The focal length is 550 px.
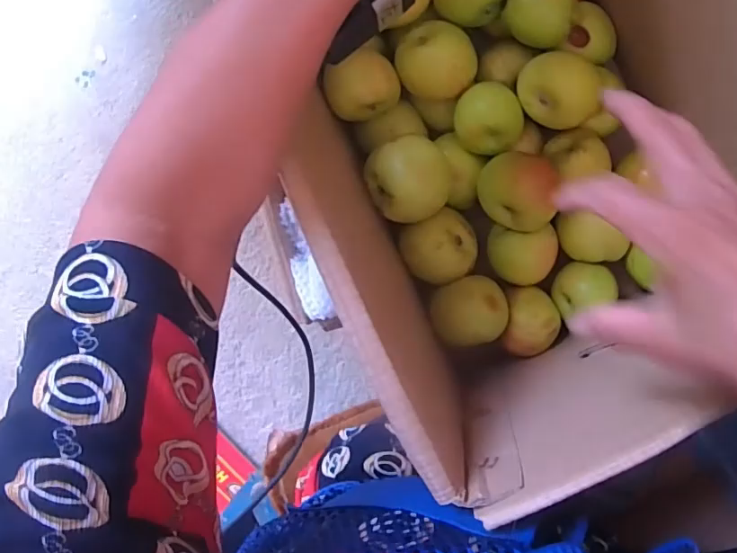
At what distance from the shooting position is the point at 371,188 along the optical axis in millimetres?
414

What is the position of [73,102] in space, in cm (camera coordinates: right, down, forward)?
(-49.2, -27.0, 78.1)

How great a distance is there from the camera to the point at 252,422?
82.1 centimetres

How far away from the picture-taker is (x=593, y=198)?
21.9 cm

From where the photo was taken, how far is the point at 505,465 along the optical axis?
0.303 metres

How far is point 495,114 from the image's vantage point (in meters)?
0.395

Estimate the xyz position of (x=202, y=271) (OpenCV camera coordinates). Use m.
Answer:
(-0.076, -0.001, 0.244)

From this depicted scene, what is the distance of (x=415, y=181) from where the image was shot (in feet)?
1.299

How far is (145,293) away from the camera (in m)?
0.203

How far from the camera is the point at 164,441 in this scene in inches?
7.35

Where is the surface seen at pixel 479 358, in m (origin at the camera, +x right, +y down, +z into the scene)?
(0.102, 0.077, 0.505)

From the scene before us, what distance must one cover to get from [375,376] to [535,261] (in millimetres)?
217

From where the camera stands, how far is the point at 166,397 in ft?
0.630
